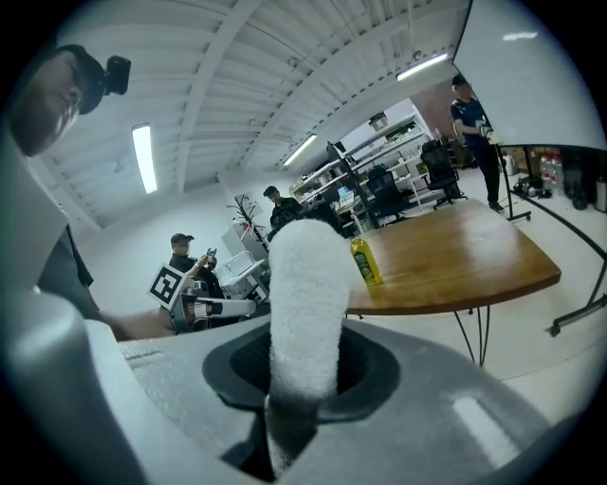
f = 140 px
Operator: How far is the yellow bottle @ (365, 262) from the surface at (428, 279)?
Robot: 0.2 m
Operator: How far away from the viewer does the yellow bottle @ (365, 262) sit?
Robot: 0.4 m
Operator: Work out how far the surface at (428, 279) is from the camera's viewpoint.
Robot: 0.3 m
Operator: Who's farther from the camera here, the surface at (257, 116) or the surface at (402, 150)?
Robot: the surface at (402, 150)
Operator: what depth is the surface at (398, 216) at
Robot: 2.2 m
